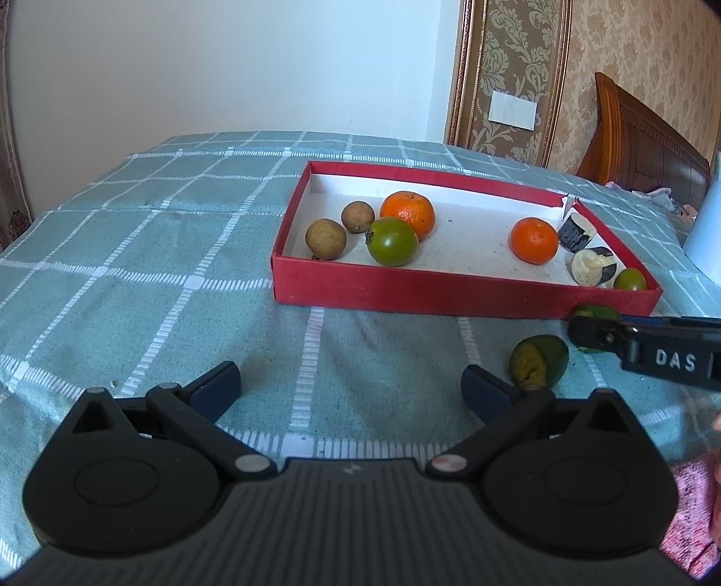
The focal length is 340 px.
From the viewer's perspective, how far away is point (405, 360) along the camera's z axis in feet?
0.574

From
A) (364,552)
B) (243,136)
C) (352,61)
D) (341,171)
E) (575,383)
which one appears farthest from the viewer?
(352,61)

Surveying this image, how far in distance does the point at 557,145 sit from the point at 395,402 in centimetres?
118.8

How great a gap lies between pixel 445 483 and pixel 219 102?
87.6cm

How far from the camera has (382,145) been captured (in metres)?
0.551

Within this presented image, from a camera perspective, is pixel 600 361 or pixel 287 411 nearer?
pixel 287 411

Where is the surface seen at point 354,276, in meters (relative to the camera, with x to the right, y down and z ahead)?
(0.002, -0.004, 0.186)

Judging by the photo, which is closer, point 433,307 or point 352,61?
point 433,307

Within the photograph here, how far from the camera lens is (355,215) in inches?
10.37

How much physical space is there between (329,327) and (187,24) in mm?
831

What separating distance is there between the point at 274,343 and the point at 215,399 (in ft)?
0.207

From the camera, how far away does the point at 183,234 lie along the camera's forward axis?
0.262m

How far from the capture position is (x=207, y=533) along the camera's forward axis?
0.127 ft

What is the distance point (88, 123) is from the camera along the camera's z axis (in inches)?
23.63

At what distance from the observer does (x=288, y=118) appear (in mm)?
766

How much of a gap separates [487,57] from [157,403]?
0.962 meters

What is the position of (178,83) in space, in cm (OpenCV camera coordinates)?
(-42.3, -49.4, 63.3)

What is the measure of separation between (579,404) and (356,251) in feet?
0.637

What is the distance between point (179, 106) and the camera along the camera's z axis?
67.0 centimetres

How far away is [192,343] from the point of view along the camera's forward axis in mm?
170

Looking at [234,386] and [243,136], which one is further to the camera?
[243,136]

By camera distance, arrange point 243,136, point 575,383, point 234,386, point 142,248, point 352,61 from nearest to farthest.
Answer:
1. point 234,386
2. point 575,383
3. point 142,248
4. point 243,136
5. point 352,61

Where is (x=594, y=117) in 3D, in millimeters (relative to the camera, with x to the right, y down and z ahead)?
(916, -631, 900)
